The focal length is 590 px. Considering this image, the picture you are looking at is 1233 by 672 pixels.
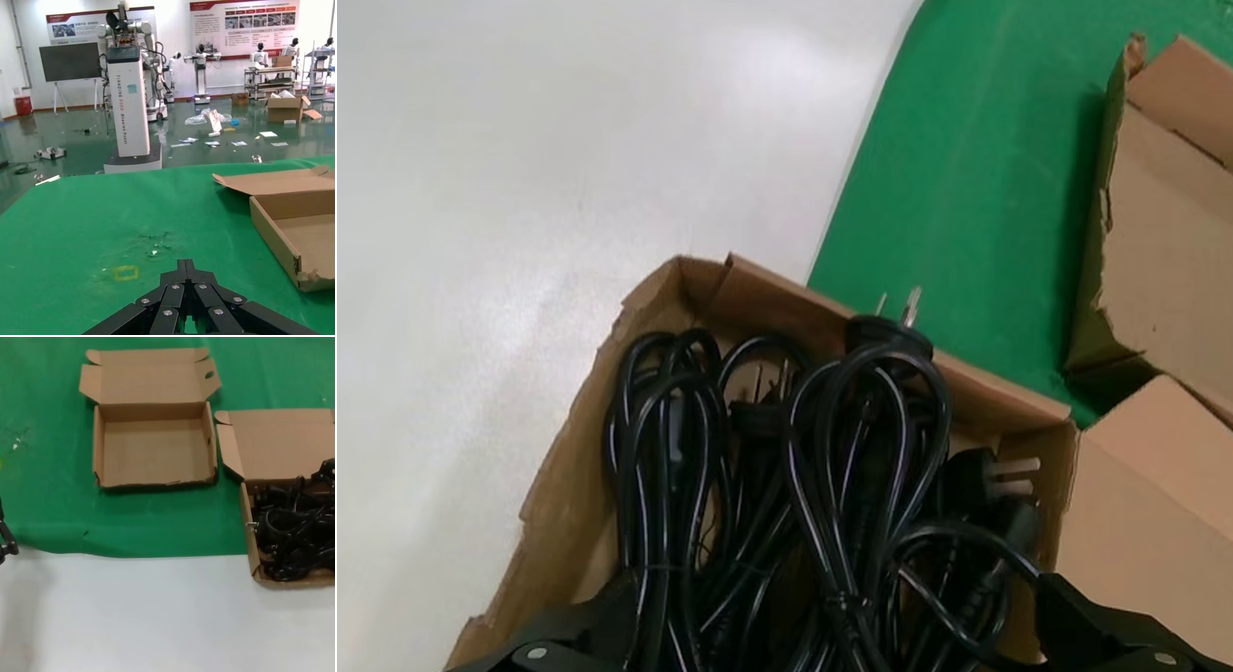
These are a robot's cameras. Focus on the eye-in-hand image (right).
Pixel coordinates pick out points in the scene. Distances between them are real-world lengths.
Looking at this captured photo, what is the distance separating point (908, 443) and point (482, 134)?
24.7 cm

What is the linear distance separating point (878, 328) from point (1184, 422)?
0.626 feet

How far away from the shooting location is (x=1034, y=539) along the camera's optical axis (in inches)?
10.10

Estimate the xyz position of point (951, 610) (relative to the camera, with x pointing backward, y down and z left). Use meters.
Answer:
(-0.248, 0.118, -0.072)

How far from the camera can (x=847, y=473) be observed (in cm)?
22.0

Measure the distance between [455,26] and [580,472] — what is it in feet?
0.777

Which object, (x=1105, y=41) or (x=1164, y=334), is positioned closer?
(x=1164, y=334)

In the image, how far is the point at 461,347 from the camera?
0.255 m

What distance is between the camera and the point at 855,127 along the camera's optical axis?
1.174ft

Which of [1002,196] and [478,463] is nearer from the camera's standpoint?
[478,463]

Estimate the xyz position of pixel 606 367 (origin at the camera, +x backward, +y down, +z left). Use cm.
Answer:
(-23.1, 1.2, 7.0)

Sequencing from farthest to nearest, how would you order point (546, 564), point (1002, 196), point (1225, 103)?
point (1225, 103) > point (1002, 196) > point (546, 564)

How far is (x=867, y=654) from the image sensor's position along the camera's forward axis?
0.183m

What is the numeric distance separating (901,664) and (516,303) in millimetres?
233

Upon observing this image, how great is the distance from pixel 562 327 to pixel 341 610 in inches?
5.30

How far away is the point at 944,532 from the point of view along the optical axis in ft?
0.722

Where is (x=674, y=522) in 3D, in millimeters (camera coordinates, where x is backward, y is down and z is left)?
(-225, 72, 43)

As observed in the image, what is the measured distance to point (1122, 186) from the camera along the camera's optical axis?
41.2cm

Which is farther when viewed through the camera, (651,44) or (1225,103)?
(1225,103)

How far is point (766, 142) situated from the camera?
1.098 feet

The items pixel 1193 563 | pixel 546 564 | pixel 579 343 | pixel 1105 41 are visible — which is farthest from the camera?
pixel 1105 41

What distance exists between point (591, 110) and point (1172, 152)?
420mm

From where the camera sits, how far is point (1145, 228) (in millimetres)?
408
